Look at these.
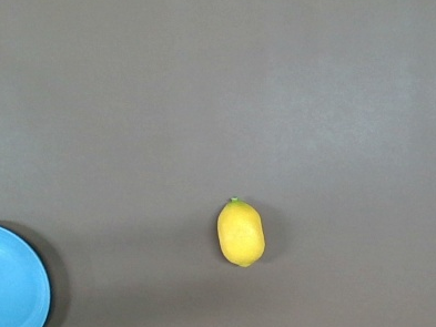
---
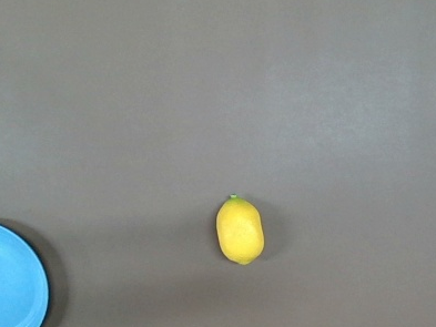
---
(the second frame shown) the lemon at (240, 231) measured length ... 9 cm
